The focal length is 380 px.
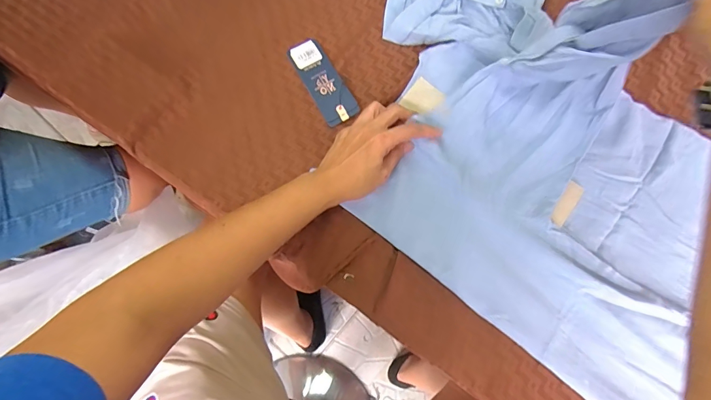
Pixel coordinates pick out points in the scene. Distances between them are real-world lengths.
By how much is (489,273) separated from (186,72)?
0.452 m

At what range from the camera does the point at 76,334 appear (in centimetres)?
26.2

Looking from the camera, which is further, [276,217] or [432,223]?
[432,223]

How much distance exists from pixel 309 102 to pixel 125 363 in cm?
34.7

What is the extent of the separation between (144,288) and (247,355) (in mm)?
272

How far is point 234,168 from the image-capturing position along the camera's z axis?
476mm

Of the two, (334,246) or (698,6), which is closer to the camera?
(698,6)

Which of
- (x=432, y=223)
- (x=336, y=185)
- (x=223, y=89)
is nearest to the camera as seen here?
(x=336, y=185)

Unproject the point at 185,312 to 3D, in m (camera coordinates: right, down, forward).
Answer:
(-0.144, 0.095, 0.325)

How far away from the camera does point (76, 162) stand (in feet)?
2.116

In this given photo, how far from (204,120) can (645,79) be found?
1.934ft

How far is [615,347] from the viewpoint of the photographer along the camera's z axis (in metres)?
0.423

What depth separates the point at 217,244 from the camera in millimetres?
343

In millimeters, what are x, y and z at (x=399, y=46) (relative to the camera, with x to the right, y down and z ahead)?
(61, -210, 527)

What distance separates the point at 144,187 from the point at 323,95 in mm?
440

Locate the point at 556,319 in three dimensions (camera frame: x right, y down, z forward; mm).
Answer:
(224, 133, 429)

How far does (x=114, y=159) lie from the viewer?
68.5cm

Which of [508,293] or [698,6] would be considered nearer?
[698,6]

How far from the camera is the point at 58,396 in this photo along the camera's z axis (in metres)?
0.227

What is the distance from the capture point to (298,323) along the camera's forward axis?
860 millimetres

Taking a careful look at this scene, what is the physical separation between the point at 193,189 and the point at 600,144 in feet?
1.685

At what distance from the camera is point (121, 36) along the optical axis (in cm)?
48.9

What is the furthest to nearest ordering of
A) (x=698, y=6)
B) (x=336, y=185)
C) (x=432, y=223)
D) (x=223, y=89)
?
(x=223, y=89), (x=432, y=223), (x=336, y=185), (x=698, y=6)
